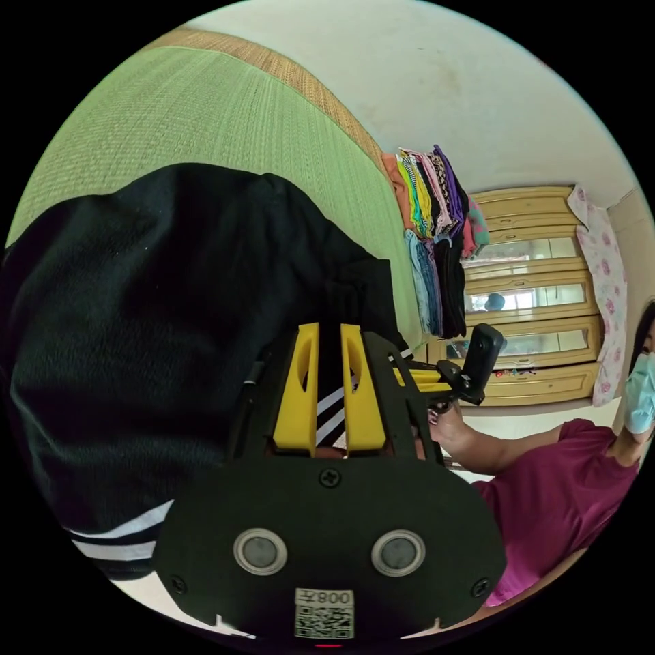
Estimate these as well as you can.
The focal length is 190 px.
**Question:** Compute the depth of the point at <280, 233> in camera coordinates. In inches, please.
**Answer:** It's about 10.4in away.

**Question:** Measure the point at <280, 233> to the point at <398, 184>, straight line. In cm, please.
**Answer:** Looks like 140.8cm.

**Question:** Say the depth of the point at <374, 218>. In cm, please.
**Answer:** 71.3cm or so.

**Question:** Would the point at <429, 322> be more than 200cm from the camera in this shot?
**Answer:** nope

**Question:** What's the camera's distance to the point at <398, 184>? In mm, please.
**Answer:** 1113mm or so.

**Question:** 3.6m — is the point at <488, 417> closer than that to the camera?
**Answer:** yep

